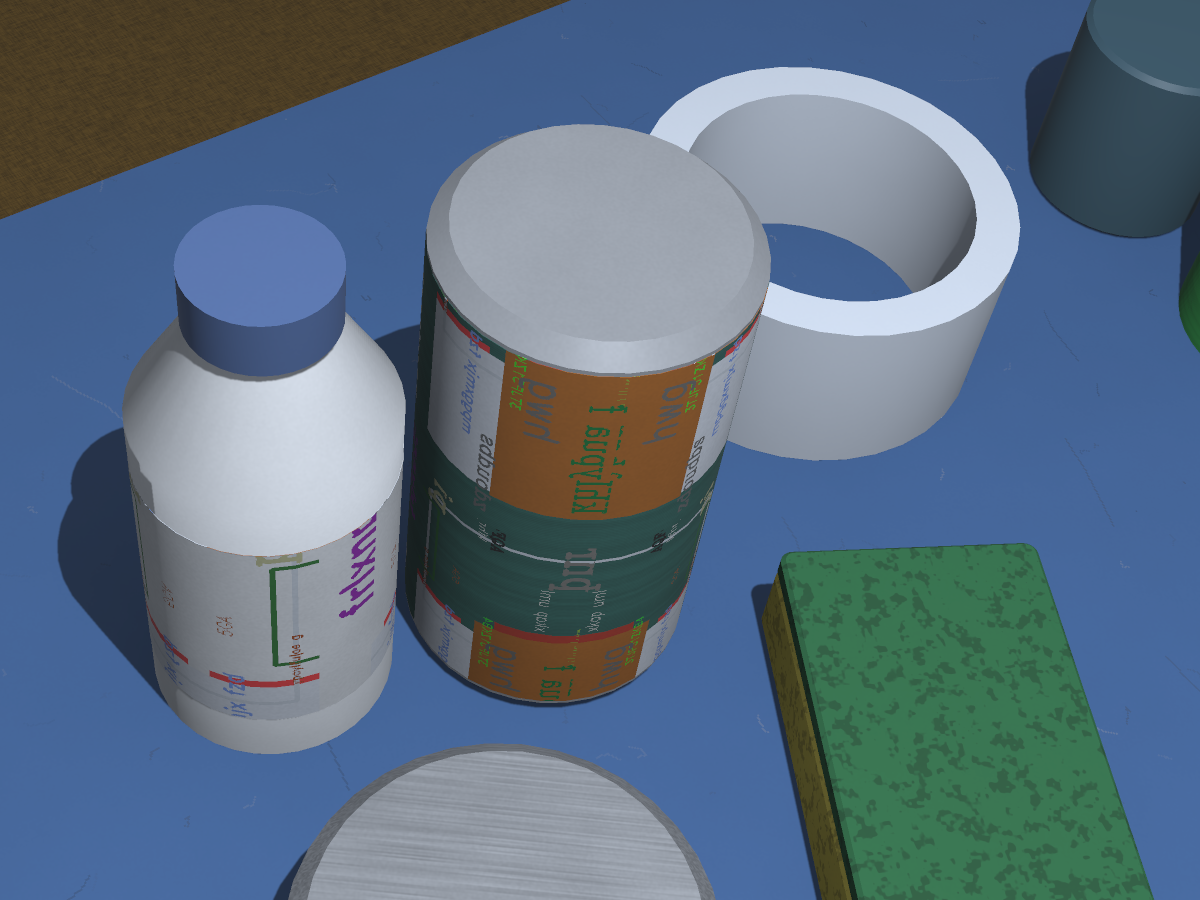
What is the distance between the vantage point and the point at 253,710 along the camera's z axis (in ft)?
1.289

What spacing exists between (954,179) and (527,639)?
0.180 m

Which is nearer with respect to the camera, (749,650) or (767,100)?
(749,650)

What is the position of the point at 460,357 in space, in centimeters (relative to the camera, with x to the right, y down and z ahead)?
(-2.6, -1.7, 34.5)

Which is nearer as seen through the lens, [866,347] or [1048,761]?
[1048,761]

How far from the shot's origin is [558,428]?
0.344 m

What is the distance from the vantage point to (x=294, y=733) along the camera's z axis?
403 millimetres

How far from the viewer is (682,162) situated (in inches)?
14.29

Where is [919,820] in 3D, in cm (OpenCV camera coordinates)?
(6.7, 7.7, 38.6)

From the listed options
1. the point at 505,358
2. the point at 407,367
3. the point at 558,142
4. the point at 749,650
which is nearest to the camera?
the point at 505,358

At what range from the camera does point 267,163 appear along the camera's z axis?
524mm

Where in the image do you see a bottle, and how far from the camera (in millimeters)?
(266, 487), 338 millimeters

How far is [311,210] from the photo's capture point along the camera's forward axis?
0.515 meters

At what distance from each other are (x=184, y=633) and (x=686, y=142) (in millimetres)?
188

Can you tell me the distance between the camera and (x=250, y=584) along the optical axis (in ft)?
1.170

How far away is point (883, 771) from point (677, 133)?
17.9 cm

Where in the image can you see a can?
(573, 402)

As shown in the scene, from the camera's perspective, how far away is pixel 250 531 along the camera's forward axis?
0.343 meters

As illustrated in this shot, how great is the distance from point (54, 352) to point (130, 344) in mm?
19
